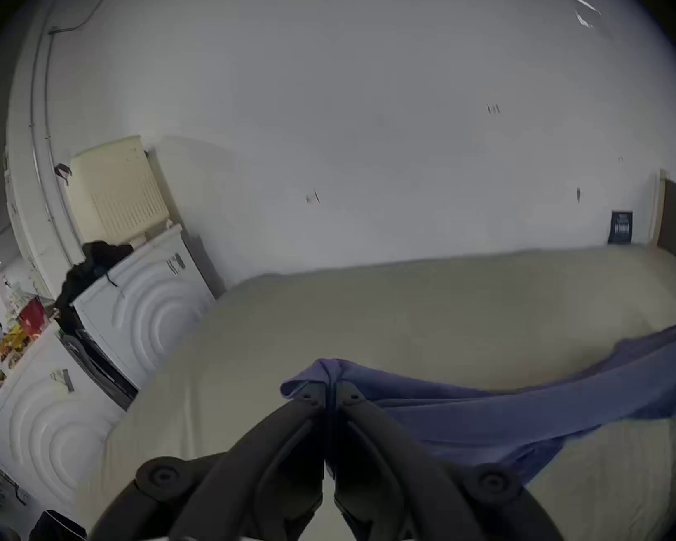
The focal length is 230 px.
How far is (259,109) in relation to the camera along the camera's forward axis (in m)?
0.662

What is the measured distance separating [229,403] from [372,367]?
12.31 inches

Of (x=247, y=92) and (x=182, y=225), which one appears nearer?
(x=247, y=92)

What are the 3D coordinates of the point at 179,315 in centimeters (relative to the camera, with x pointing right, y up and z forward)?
(-64.9, -17.6, 80.3)

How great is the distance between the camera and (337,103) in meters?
0.610

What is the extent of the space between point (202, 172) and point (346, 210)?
2.079 feet

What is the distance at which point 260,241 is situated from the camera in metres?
0.937

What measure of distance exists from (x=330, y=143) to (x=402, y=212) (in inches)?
12.64

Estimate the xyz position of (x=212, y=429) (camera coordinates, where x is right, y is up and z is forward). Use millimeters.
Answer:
(-251, -316, 349)

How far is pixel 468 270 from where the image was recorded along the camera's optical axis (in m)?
0.622

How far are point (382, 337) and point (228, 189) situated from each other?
31.47 inches

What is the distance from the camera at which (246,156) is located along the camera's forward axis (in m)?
0.762

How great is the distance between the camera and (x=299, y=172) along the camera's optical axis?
754 millimetres

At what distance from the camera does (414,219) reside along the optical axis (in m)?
0.739

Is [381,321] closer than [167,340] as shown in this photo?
Yes

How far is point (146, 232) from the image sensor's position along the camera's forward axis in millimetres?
767

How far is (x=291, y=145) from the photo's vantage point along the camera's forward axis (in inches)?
27.99

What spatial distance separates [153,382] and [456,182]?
1120mm

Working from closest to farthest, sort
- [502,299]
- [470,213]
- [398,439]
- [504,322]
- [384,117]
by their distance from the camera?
[398,439] → [504,322] → [502,299] → [384,117] → [470,213]

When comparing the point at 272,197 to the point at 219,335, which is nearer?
the point at 219,335

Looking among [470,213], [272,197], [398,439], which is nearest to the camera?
[398,439]

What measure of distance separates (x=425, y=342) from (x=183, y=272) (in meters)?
0.943

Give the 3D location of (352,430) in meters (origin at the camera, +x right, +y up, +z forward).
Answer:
(0.006, -0.058, 0.072)
